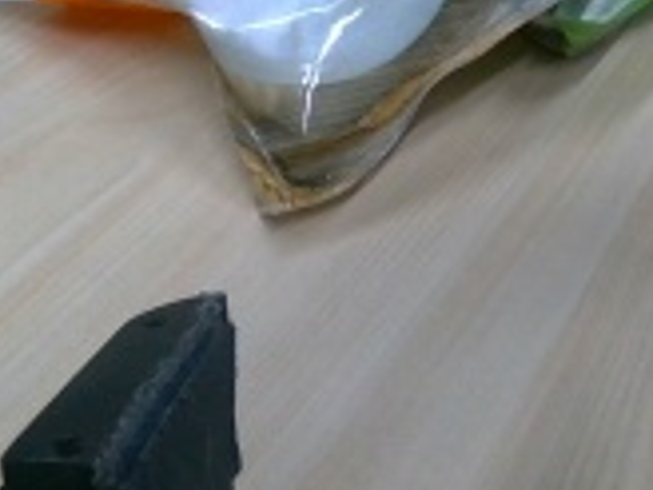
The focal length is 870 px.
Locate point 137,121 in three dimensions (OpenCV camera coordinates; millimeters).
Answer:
(-53, -35, 260)

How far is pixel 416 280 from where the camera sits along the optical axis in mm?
217

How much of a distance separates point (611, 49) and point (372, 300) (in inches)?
5.38

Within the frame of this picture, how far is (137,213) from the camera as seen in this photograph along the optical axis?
0.235m

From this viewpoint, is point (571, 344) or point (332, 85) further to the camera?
point (332, 85)

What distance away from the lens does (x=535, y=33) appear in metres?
0.279

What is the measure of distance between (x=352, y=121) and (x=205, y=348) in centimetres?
14.8

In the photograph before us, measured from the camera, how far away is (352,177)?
0.777ft

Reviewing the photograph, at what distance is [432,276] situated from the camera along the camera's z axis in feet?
0.716

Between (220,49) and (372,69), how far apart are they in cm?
4.0

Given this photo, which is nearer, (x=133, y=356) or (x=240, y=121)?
(x=133, y=356)

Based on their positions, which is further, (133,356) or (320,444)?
(320,444)

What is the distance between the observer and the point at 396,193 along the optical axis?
24.0 centimetres

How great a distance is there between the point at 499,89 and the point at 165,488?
0.215 m

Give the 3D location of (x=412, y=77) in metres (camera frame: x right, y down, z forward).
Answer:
(0.024, -0.045, 0.237)

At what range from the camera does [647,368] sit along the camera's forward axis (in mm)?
197

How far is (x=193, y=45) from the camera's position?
28.6 centimetres

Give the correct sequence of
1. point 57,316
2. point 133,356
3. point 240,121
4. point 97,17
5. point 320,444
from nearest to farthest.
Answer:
point 133,356 → point 320,444 → point 57,316 → point 240,121 → point 97,17

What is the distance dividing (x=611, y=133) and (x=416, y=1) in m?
0.072

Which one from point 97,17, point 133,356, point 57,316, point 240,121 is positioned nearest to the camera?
point 133,356

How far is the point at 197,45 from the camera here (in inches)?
11.26

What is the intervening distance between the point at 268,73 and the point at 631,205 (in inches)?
4.13

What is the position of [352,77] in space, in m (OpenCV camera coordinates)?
(0.007, -0.044, 0.231)
